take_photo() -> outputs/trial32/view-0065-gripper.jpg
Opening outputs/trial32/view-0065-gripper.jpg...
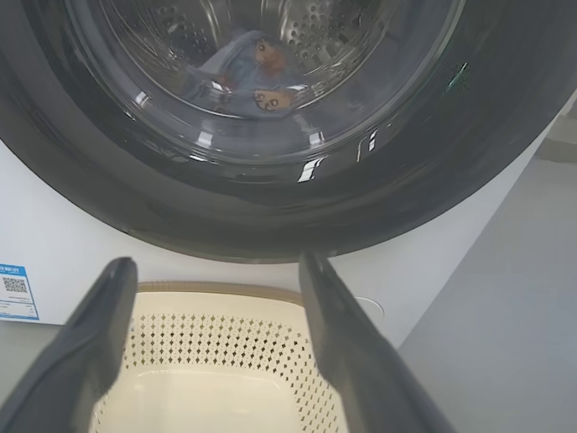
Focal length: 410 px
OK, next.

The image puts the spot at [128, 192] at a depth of 338 millimeters.
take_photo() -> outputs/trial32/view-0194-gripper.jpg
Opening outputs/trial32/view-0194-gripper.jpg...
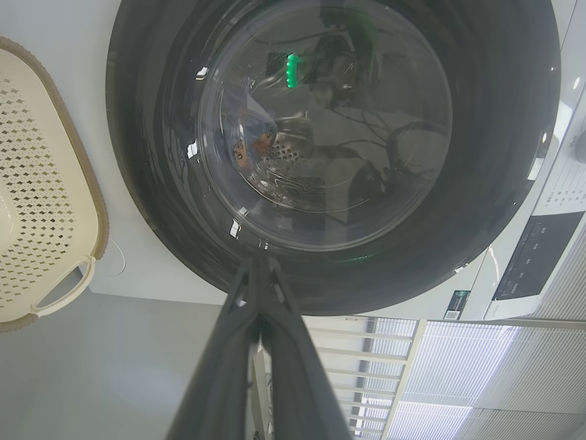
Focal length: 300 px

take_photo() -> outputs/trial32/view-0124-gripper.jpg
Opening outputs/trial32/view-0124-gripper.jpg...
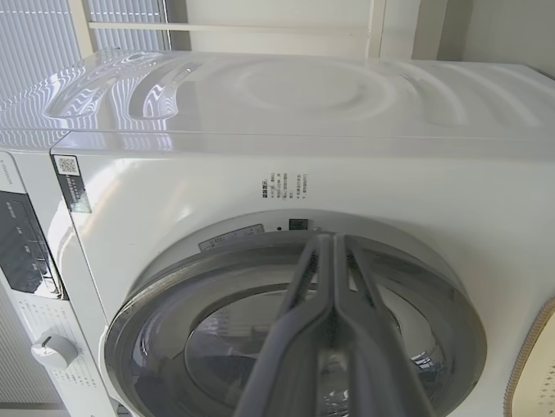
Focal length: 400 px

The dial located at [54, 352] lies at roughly 548 millimeters from the camera.
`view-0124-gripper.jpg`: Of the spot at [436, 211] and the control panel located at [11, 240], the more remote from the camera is the control panel located at [11, 240].
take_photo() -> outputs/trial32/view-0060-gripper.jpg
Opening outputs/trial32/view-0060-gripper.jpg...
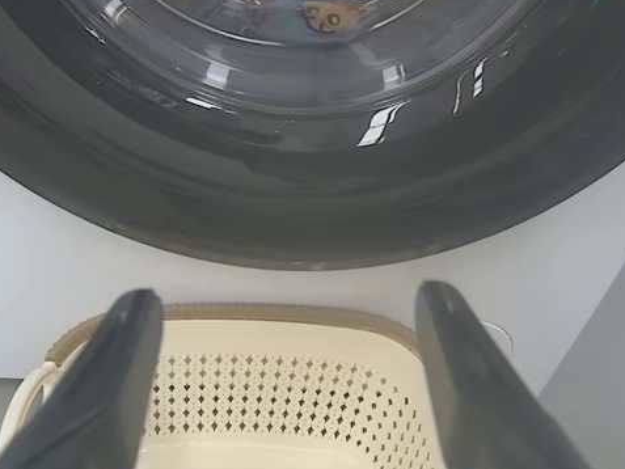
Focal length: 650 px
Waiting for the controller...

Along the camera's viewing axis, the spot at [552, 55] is 322 millimeters out.
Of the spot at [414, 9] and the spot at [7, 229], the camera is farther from the spot at [7, 229].
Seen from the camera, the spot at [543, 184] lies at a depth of 356 millimeters.
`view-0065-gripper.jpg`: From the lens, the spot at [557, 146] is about 1358 millimeters away.
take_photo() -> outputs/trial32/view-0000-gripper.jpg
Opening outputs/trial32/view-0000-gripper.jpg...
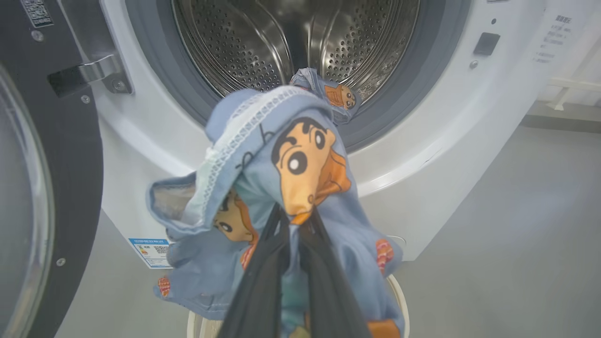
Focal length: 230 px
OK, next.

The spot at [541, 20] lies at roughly 200 millimeters from the camera.
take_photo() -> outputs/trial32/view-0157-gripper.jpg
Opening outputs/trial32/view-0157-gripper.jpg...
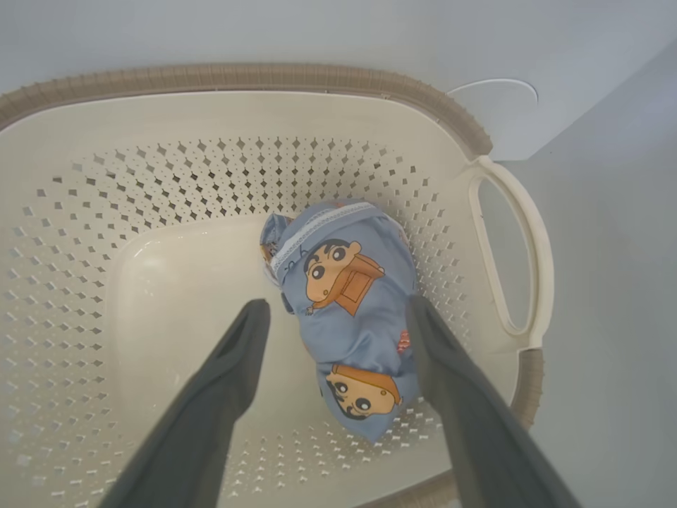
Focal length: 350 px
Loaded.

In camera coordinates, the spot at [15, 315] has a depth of 184 millimeters.
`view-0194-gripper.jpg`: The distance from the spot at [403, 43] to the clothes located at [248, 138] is 195 millimeters.
